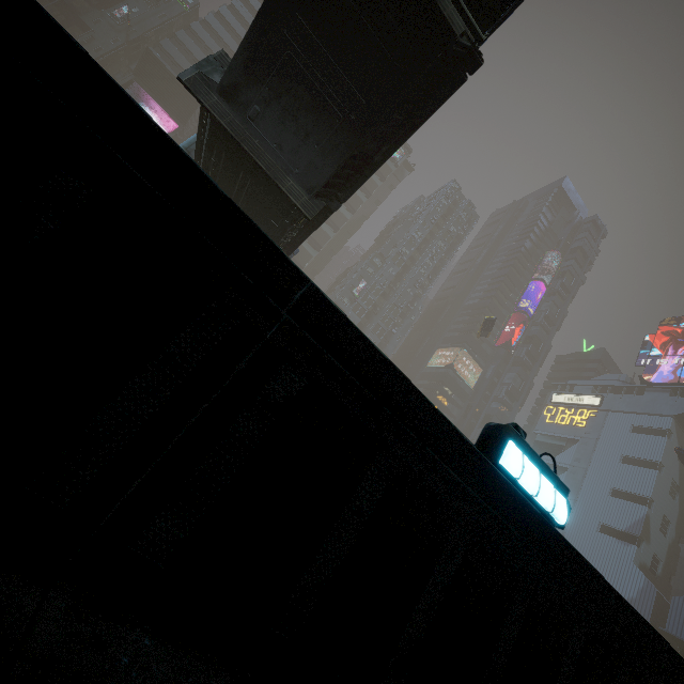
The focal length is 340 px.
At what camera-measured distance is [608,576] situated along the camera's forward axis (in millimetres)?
47156

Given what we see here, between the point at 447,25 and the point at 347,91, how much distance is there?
9.39 feet

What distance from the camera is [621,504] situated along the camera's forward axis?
51.8 meters

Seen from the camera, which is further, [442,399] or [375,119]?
[442,399]

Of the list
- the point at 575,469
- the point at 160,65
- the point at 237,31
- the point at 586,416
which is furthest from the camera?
the point at 586,416

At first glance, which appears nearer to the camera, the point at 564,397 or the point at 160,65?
the point at 160,65

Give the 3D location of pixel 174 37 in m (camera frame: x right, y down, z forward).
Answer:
(-24.44, -44.43, 49.97)

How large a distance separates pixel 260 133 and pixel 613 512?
68.1 meters

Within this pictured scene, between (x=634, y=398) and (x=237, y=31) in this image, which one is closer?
(x=237, y=31)

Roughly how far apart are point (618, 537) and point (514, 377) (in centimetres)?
3589

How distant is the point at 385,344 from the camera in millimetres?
71438

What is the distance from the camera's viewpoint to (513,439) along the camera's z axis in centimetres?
317

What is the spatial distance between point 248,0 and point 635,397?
310ft

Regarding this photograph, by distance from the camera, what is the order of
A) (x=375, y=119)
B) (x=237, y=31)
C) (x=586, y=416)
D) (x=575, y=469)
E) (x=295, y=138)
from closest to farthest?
(x=375, y=119) < (x=295, y=138) < (x=237, y=31) < (x=575, y=469) < (x=586, y=416)

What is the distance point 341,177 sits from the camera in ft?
37.2

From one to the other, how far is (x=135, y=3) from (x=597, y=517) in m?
106

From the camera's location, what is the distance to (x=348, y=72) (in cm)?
955

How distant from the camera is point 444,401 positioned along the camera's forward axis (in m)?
77.4

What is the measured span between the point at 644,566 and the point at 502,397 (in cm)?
3547

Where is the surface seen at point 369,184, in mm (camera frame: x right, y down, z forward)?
(5927, -34282, 74375)

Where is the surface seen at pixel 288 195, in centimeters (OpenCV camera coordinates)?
(-182, -495, 1152)

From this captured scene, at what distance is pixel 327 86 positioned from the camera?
32.3ft

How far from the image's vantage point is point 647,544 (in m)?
48.4
